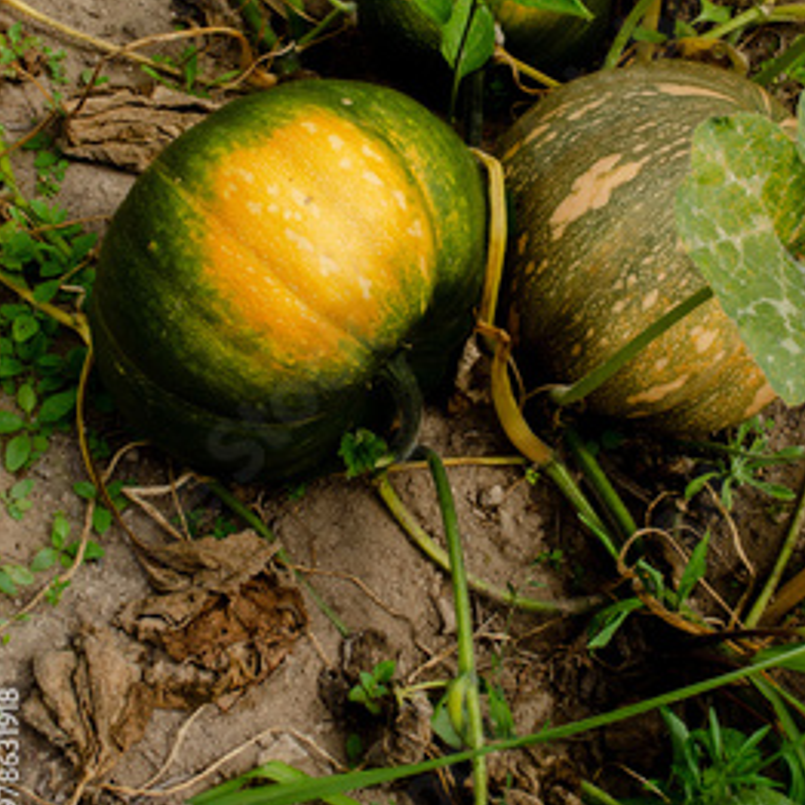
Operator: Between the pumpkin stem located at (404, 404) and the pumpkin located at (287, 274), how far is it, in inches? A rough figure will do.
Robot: My estimate is 5 inches.
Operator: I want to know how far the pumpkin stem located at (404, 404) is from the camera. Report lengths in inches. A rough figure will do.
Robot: 36 inches from the camera.
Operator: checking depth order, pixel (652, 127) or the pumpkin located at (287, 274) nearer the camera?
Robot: Pretty sure it's the pumpkin located at (287, 274).
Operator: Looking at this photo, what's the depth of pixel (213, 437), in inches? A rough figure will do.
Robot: 35 inches or so.
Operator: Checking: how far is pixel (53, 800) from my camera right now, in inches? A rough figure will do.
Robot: Approximately 33 inches.
